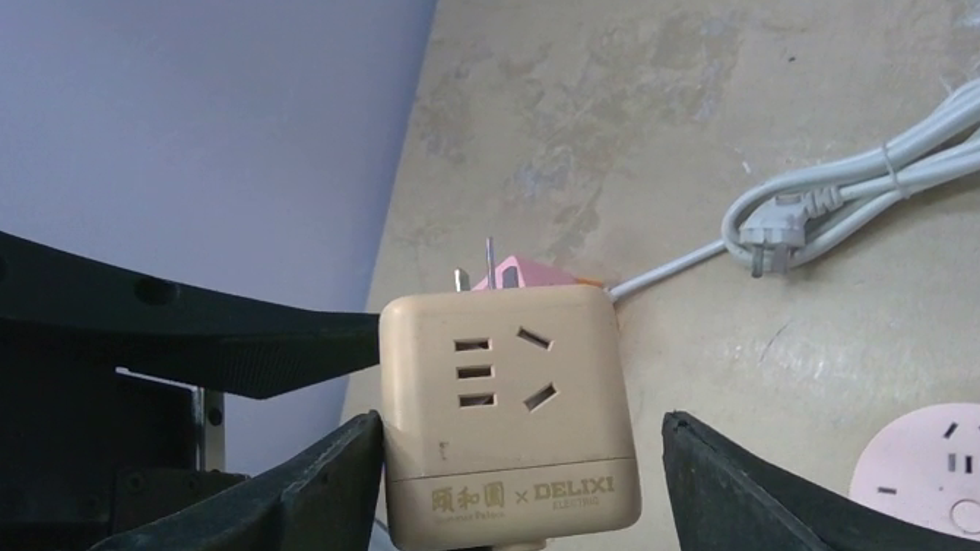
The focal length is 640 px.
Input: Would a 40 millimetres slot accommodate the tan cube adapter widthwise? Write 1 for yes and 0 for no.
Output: 0
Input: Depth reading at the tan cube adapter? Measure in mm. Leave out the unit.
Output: 135
